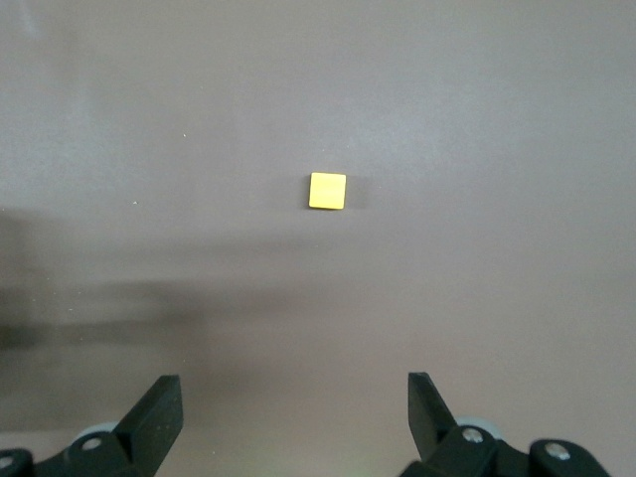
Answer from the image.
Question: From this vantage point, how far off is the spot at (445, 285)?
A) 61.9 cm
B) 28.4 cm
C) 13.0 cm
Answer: A) 61.9 cm

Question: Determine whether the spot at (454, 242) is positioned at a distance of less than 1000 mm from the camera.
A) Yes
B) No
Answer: A) Yes

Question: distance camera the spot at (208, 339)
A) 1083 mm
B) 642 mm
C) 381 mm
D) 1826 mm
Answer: B) 642 mm

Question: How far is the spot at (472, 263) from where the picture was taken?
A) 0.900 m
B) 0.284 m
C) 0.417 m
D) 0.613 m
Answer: D) 0.613 m

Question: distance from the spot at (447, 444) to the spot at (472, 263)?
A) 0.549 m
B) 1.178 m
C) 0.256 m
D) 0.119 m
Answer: A) 0.549 m

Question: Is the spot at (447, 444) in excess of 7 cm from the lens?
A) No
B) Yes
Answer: B) Yes

